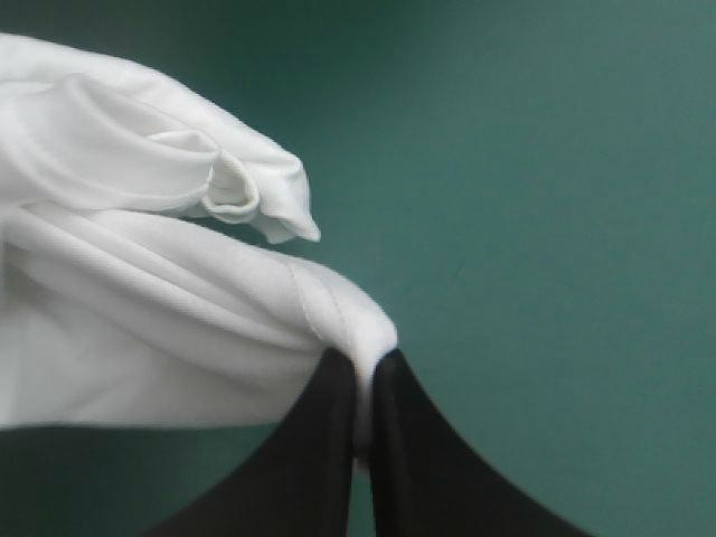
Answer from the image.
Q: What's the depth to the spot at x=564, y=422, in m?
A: 0.343 m
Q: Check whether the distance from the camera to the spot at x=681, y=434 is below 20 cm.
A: No
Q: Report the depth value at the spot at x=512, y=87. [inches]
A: 15.8 in
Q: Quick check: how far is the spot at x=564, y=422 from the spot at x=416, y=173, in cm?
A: 18.4 cm
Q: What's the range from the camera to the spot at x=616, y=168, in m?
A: 0.391 m
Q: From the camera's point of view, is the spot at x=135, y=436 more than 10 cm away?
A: Yes
